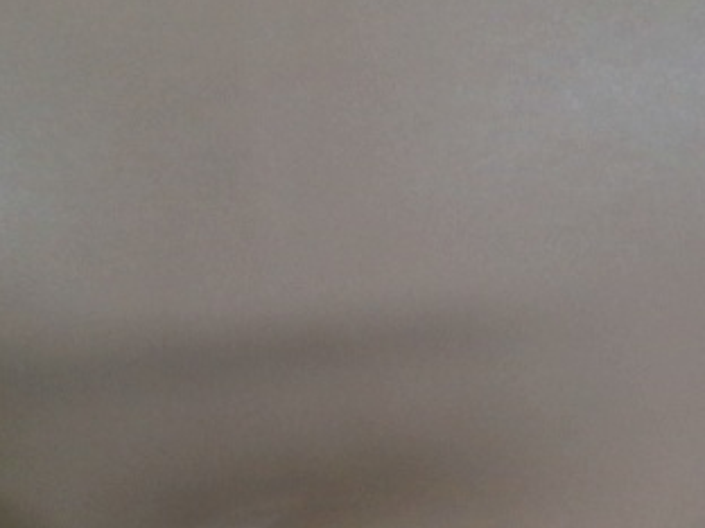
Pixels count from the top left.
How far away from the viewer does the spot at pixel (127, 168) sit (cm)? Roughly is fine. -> Maybe 59 centimetres.
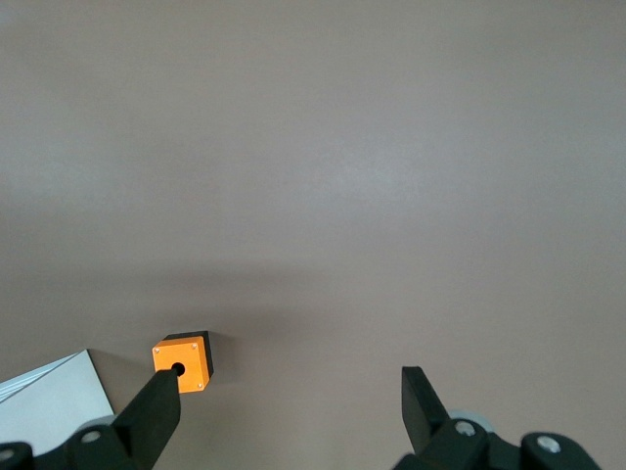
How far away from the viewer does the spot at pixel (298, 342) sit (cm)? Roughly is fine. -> Maybe 66 centimetres.
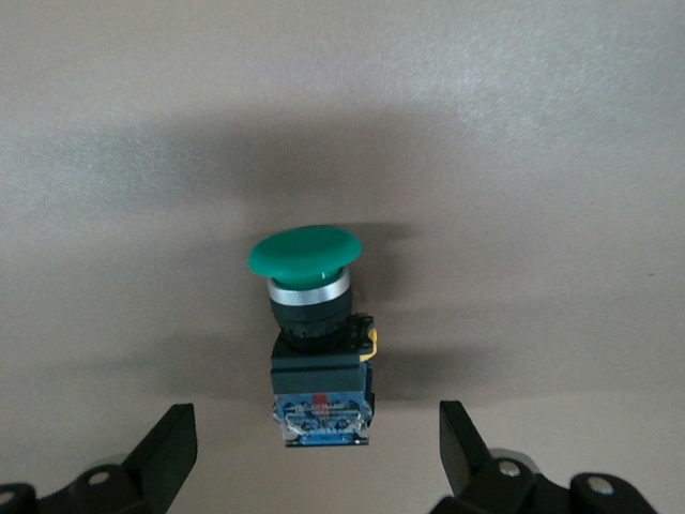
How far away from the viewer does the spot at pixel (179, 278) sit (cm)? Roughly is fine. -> Maybe 17 centimetres.
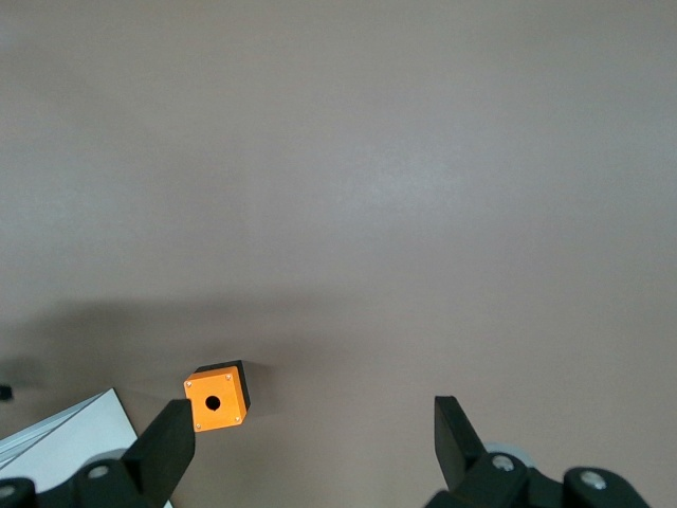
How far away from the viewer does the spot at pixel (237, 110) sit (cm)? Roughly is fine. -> Maybe 62 centimetres.
